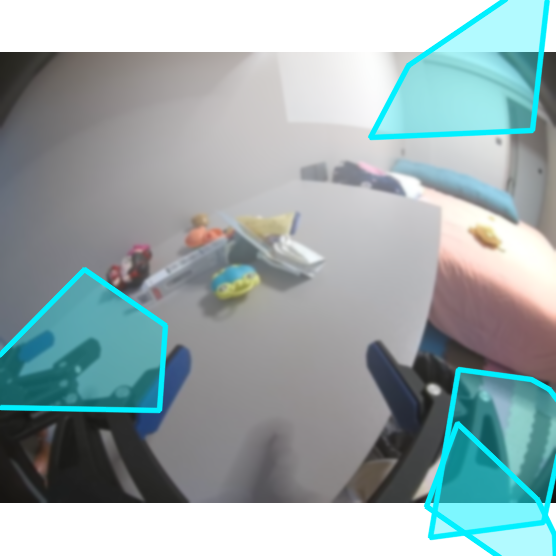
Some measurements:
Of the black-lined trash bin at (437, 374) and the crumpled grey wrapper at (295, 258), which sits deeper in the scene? The black-lined trash bin
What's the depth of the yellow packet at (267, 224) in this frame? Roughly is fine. Around 33 cm
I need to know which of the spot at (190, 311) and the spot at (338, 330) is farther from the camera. The spot at (190, 311)
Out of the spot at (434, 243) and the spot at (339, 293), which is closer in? The spot at (339, 293)
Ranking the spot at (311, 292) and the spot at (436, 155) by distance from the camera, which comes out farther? The spot at (436, 155)
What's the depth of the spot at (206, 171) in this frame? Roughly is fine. Around 45 cm
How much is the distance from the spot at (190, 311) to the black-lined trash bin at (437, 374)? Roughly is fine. Around 83 cm
